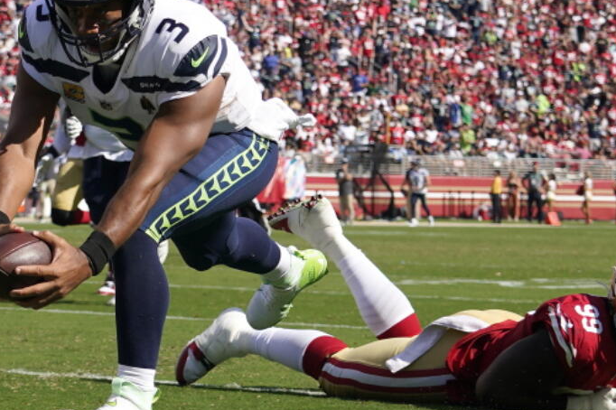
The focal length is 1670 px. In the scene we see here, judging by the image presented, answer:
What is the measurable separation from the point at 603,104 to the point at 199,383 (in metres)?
37.3

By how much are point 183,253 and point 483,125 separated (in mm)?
35809

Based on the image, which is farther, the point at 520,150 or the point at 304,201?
the point at 520,150

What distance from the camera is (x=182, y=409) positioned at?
6.21 m

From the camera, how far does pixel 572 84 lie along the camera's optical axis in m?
43.3

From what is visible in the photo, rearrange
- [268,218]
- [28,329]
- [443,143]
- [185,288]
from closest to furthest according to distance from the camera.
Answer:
[268,218] → [28,329] → [185,288] → [443,143]

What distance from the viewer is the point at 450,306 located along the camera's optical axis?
11.9 metres

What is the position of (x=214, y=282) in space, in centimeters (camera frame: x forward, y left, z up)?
(1455, 82, -67)

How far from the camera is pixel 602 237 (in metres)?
27.4

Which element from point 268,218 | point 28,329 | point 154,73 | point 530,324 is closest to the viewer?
point 154,73

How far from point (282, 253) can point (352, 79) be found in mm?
34296

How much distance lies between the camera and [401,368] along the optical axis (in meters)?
6.41

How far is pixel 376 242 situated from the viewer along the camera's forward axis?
2328 centimetres

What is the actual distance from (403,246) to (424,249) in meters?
0.79

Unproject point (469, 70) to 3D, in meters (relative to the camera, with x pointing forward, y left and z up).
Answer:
(42.19, -4.04, 3.37)

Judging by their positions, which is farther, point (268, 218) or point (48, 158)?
point (48, 158)

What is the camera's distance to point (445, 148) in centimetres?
4007

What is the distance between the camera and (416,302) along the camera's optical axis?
12258 millimetres

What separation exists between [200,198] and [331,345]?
1.77m

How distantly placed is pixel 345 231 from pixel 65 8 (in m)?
23.1

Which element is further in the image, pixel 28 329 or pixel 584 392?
pixel 28 329

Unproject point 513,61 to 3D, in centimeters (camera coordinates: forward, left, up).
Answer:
(4300, -524, 366)

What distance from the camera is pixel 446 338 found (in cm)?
631
